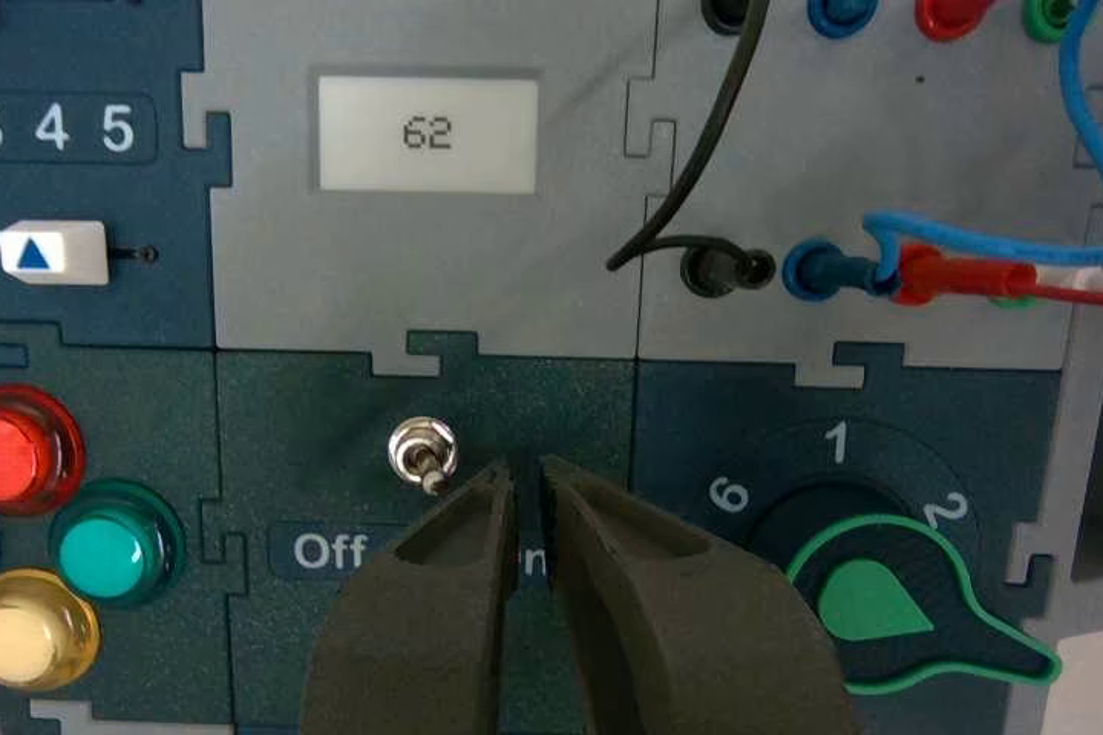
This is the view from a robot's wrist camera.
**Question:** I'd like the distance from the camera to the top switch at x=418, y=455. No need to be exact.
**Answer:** The top switch at x=418, y=455 sits about 16 centimetres away.

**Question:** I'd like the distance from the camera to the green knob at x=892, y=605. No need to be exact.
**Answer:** The green knob at x=892, y=605 sits about 14 centimetres away.

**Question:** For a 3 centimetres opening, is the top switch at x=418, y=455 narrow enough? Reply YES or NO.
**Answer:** YES

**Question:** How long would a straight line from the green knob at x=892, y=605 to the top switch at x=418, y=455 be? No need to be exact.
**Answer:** About 11 centimetres, straight-line.

